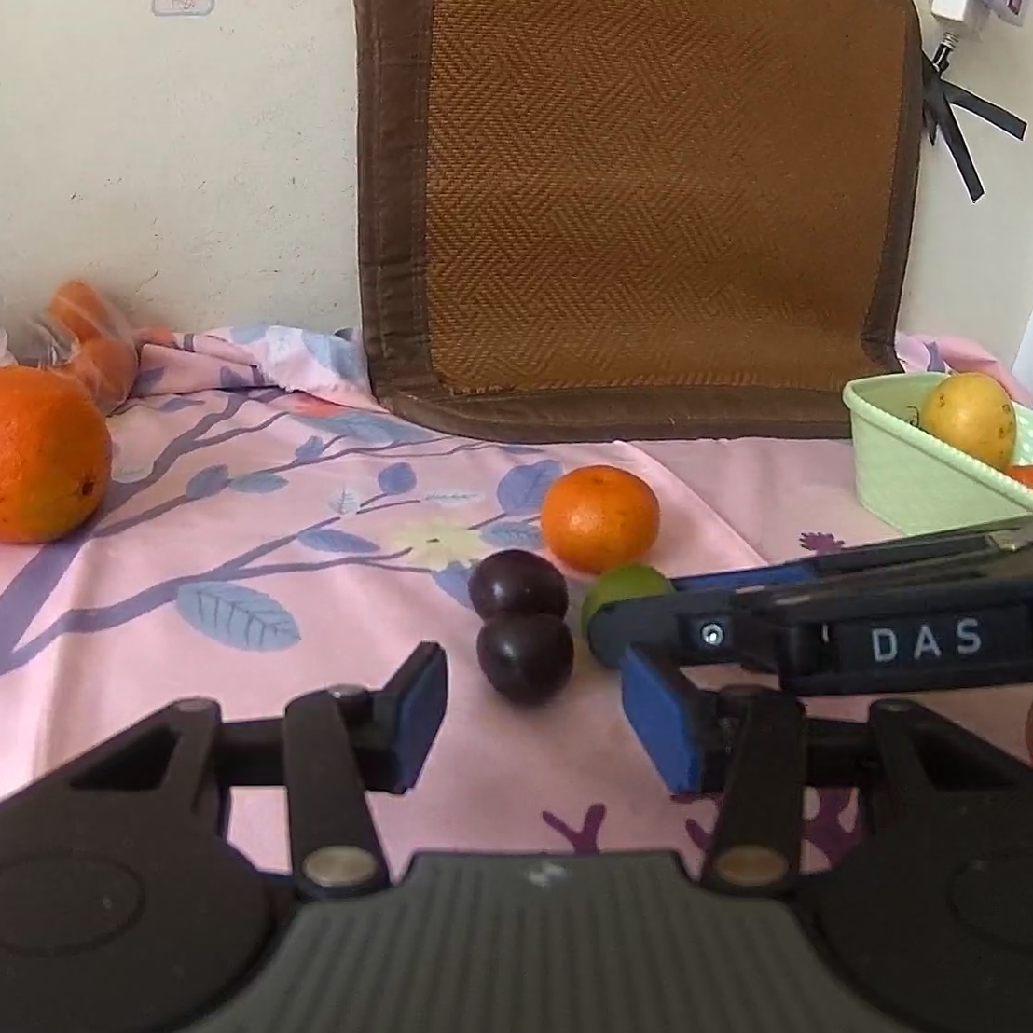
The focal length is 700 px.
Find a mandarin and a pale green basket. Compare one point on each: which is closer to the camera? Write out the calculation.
Mandarin: at (599, 516), depth ≈ 23.1 cm
Pale green basket: at (946, 488), depth ≈ 27.4 cm
Compare the depths: 23.1 < 27.4
Closer to the camera: mandarin
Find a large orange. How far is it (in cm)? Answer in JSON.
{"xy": [21, 452], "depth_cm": 18.0}
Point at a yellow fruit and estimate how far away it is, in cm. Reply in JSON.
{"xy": [971, 420], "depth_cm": 33.9}
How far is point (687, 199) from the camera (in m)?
0.388
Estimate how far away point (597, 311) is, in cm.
41.9
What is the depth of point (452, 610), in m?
0.216
